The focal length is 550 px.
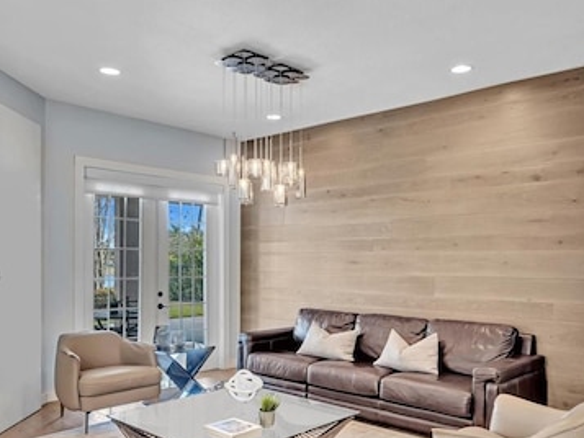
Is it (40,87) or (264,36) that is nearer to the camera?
(264,36)

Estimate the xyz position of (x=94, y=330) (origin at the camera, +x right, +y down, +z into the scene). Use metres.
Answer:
(-2.01, 1.15, 5.62)

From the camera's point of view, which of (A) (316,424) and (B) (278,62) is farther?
(B) (278,62)

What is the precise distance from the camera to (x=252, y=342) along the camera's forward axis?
5755 mm

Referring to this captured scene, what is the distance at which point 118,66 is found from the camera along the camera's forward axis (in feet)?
15.1

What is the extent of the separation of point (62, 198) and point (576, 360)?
492cm

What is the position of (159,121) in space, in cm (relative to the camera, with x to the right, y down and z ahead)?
(-148, -107, 642)

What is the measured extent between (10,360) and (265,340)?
94.8 inches

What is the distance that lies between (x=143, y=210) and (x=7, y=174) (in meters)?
1.88

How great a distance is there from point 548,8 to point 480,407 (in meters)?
2.69

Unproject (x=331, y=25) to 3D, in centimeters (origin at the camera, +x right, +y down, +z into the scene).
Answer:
(27, -126, 378)

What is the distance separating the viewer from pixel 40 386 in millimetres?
5076

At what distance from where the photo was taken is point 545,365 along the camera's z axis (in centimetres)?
439

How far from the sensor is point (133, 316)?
6.23 metres

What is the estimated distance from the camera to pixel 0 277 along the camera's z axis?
451 centimetres

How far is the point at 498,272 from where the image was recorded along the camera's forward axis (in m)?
4.78

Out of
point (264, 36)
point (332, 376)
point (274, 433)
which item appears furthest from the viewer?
point (332, 376)

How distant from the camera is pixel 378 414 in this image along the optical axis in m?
4.47

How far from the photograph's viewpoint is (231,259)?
7076mm

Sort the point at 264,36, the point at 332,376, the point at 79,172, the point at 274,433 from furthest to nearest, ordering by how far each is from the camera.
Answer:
the point at 79,172 → the point at 332,376 → the point at 264,36 → the point at 274,433

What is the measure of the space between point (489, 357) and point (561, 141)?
1859mm

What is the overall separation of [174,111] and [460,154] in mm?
2960
